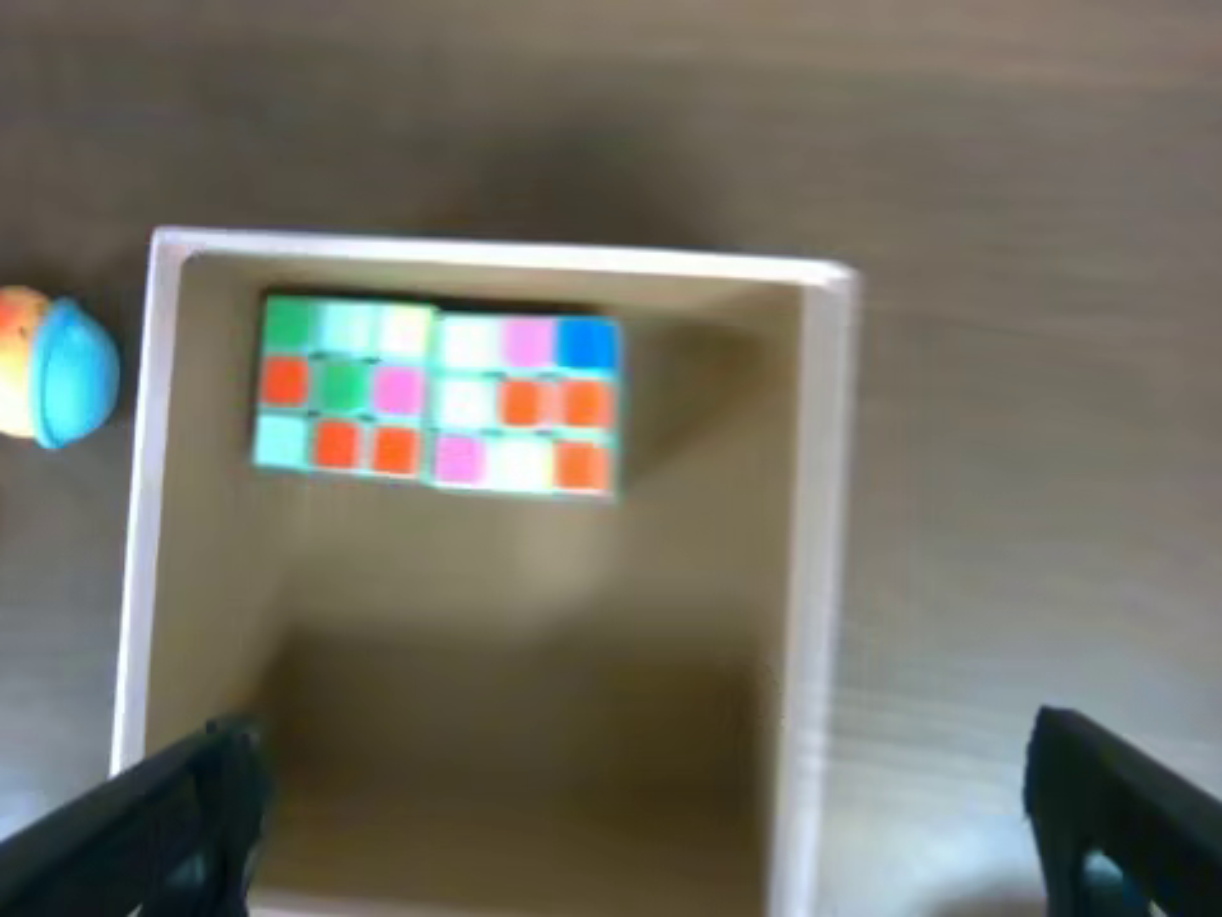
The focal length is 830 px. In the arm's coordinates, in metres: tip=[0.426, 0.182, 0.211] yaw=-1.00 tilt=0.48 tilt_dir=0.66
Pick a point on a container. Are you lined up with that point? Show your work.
Container: at (528, 671)
Going straight down, the gripper lands at: (656, 574)
Gap right in the image ≈ -0.049 m
Gap up in the image ≈ -0.037 m
Image right, in the arm's axes = (cos(yaw), sin(yaw)) = (cos(-1.00), sin(-1.00)) = (0.540, -0.841)
Image up, in the arm's axes = (-sin(yaw), cos(yaw)) = (0.841, 0.540)
Move = gap right × image right + gap up × image up = -0.049 × (0.540, -0.841) + (-0.037) × (0.841, 0.540) = (-0.058, 0.021) m
Goal = tip + move = (0.426, 0.182) + (-0.058, 0.021) = (0.368, 0.203) m
Length of the move = √((-0.058)² + 0.021²) = 0.062 m
Lined up (within 0.02 m)? 0.062 ≥ 0.02, so no
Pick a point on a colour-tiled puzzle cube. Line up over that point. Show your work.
Colour-tiled puzzle cube: at (342, 396)
Going straight down, the gripper lands at: (656, 574)
Gap right in the image ≈ -0.101 m
Gap up in the image ≈ 0.061 m
Image right, in the arm's axes = (cos(yaw), sin(yaw)) = (cos(-1.00), sin(-1.00)) = (0.540, -0.841)
Image up, in the arm's axes = (-sin(yaw), cos(yaw)) = (0.841, 0.540)
Move = gap right × image right + gap up × image up = -0.101 × (0.540, -0.841) + 0.061 × (0.841, 0.540) = (-0.003, 0.118) m
Goal = tip + move = (0.426, 0.182) + (-0.003, 0.118) = (0.423, 0.300) m
Length of the move = √((-0.003)² + 0.118²) = 0.118 m
Lined up already (within 0.02 m)? 0.118 ≥ 0.02, so no
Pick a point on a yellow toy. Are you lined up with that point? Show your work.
Yellow toy: at (8, 370)
Going straight down, the gripper lands at: (656, 574)
Gap right in the image ≈ -0.226 m
Gap up in the image ≈ 0.073 m
Image right, in the arm's axes = (cos(yaw), sin(yaw)) = (cos(-1.00), sin(-1.00)) = (0.540, -0.841)
Image up, in the arm's axes = (-sin(yaw), cos(yaw)) = (0.841, 0.540)
Move = gap right × image right + gap up × image up = -0.226 × (0.540, -0.841) + 0.073 × (0.841, 0.540) = (-0.061, 0.229) m
Goal = tip + move = (0.426, 0.182) + (-0.061, 0.229) = (0.365, 0.411) m
Length of the move = √((-0.061)² + 0.229²) = 0.237 m
Lined up (within 0.02 m)? 0.237 ≥ 0.02, so no
